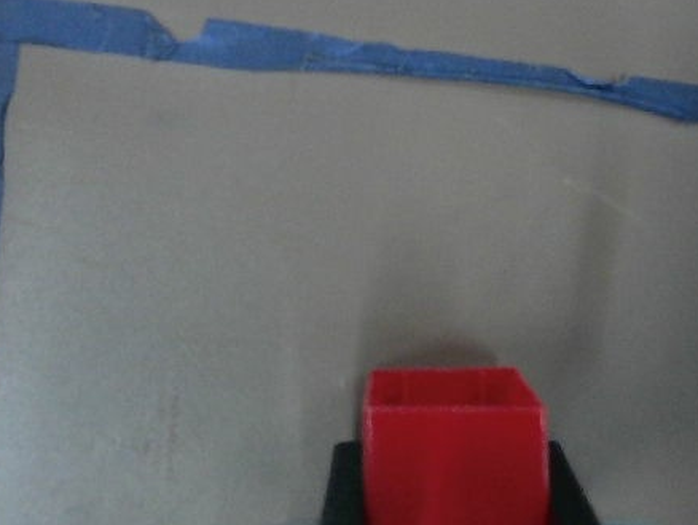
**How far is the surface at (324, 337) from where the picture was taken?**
16 cm.

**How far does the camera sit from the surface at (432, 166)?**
16 cm.

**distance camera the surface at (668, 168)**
16 cm.

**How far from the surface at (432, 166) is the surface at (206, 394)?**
7 cm.

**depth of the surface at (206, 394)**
16 cm.

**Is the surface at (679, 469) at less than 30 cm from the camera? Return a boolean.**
True

